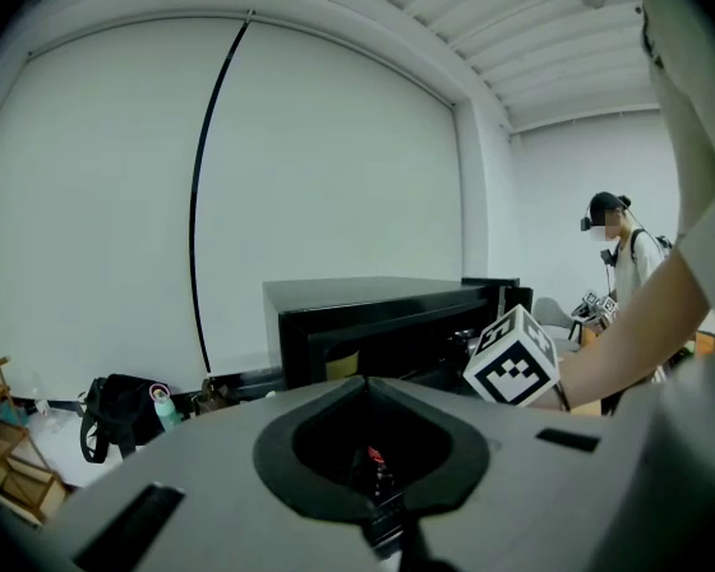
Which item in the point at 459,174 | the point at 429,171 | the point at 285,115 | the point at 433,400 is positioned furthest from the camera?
the point at 459,174

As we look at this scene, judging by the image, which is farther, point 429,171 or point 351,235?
point 429,171

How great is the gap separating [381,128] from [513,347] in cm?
132.3

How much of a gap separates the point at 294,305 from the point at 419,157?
141.5 cm

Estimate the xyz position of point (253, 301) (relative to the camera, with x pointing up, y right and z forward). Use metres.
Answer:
(-0.069, -0.439, 0.763)

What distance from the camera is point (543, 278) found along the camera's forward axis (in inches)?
62.89

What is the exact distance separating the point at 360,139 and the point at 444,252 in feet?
3.138

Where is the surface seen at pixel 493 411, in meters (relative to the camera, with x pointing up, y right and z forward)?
(-0.046, 0.049, 0.054)

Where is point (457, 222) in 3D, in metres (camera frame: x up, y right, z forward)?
(0.513, 0.811, 1.409)

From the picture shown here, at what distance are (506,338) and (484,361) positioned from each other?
0.028m

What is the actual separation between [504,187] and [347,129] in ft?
5.276

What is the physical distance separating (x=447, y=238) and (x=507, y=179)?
3.703 feet

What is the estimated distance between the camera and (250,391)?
0.869 meters

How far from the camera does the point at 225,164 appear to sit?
2.099ft

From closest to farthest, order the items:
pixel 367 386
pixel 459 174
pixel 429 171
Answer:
pixel 367 386 → pixel 429 171 → pixel 459 174

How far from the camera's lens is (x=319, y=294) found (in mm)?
243

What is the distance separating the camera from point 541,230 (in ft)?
5.111

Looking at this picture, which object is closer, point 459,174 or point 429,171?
point 429,171

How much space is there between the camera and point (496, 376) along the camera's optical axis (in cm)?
14.1

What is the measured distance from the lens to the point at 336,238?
92.2cm

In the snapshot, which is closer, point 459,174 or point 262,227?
point 262,227

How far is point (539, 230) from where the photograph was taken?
158.0cm

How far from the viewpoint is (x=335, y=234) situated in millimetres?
916
